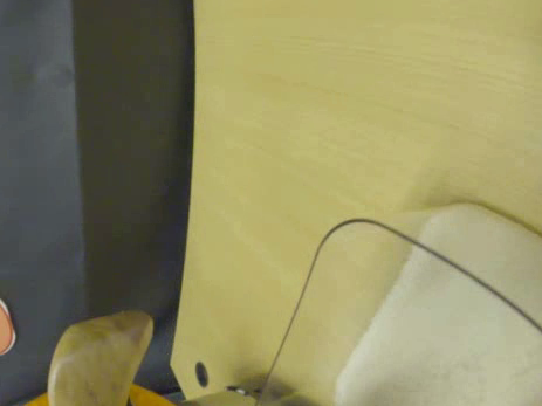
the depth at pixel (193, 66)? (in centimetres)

57 cm.

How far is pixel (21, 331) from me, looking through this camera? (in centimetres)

Close to 63 cm.

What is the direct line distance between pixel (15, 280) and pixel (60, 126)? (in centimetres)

They're about 34 cm apart.

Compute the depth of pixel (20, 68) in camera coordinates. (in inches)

15 in from the camera.

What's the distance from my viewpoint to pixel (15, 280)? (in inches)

Estimated at 22 in.

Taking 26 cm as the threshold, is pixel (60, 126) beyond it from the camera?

Yes.

